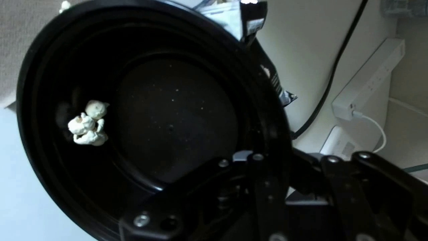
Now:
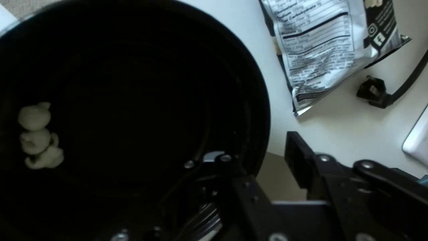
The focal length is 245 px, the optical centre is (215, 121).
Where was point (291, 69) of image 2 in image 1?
hidden
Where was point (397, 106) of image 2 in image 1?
[302, 137]
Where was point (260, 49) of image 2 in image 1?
hidden
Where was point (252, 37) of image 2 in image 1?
hidden
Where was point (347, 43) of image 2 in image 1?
hidden
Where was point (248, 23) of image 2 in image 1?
hidden
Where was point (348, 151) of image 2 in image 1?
hidden
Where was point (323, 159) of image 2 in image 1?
on the gripper
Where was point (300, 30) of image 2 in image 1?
hidden
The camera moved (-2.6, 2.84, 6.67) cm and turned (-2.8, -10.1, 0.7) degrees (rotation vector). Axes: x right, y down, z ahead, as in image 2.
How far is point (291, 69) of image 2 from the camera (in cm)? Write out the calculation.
Same point in image 1: hidden, so can't triangulate
Estimated depth ≈ 22.3 cm
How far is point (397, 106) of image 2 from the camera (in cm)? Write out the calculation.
Same point in image 1: (302, 137)
Lens distortion: small
With the camera's turn undone = (302, 137) rotated by (2.8, 10.1, -0.7) degrees = (354, 124)
Disparity in x = 354 − 397 = -43 px
Pixels from centre = 354 − 215 = 139 px
Depth = (focal length × move right − pixels from centre × move ahead) / disparity = (245 × (-2.6) − 139 × 6.67) / (-43) = (-637 − 927.13) / (-43) = -1564.13 / (-43) = 36.4 cm
